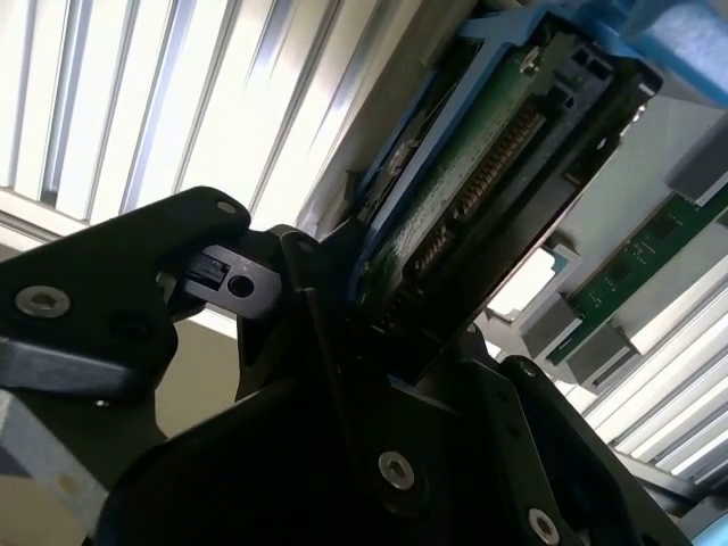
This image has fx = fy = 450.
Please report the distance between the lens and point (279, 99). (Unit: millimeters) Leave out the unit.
213
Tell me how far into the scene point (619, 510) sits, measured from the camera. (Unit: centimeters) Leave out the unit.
8.2
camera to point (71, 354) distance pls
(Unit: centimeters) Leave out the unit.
6.3
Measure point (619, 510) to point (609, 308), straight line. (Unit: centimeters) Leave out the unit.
16.9
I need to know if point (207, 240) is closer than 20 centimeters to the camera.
Yes.
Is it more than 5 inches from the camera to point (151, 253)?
No.
